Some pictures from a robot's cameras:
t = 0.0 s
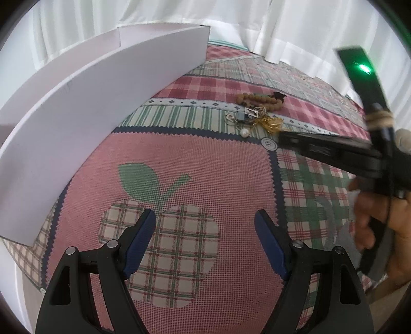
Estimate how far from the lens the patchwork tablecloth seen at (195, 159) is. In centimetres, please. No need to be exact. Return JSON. {"answer_cm": 17}
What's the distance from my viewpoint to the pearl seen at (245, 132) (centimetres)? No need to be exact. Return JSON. {"answer_cm": 19}
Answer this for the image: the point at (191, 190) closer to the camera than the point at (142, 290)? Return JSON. {"answer": false}
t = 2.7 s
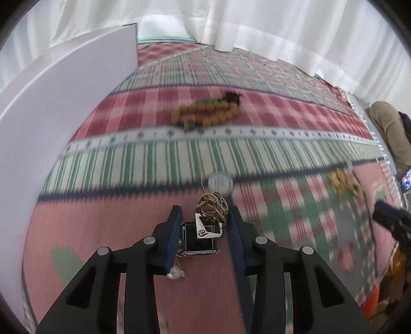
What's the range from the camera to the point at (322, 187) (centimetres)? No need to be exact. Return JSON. {"answer_cm": 16}
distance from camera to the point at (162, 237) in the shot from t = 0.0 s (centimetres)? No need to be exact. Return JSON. {"answer_cm": 12}
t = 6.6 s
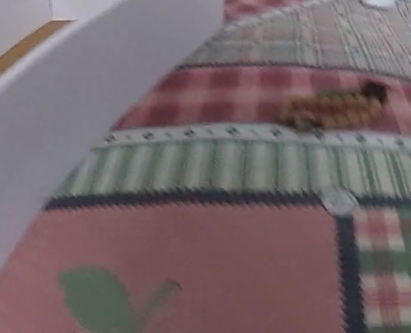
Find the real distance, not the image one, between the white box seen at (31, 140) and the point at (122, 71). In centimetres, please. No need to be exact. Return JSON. {"answer_cm": 10}
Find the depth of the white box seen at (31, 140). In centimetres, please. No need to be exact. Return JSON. {"answer_cm": 22}
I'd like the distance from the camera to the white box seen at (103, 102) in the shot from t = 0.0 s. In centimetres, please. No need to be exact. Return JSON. {"answer_cm": 14}
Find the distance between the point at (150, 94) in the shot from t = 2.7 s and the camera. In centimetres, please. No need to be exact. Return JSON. {"answer_cm": 20}
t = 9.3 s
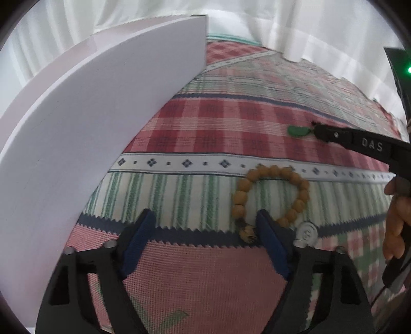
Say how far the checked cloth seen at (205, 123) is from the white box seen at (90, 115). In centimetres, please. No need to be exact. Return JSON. {"answer_cm": 11}
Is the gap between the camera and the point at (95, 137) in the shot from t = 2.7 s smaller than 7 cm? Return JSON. {"answer": false}
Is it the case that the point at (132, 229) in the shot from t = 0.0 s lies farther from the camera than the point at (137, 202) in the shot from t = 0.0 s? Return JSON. {"answer": false}
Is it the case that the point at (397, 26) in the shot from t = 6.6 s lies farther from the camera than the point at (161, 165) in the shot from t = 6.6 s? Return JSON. {"answer": true}
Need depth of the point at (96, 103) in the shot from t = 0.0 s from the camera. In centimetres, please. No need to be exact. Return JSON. {"answer_cm": 13}
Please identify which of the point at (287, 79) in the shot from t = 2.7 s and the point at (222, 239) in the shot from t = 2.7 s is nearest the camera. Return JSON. {"answer": "point at (222, 239) in the shot from t = 2.7 s"}
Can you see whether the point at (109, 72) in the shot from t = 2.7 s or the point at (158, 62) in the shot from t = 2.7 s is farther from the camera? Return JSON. {"answer": "point at (158, 62) in the shot from t = 2.7 s"}
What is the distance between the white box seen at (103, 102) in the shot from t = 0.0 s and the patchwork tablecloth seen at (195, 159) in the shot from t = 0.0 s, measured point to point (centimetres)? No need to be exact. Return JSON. {"answer_cm": 13}
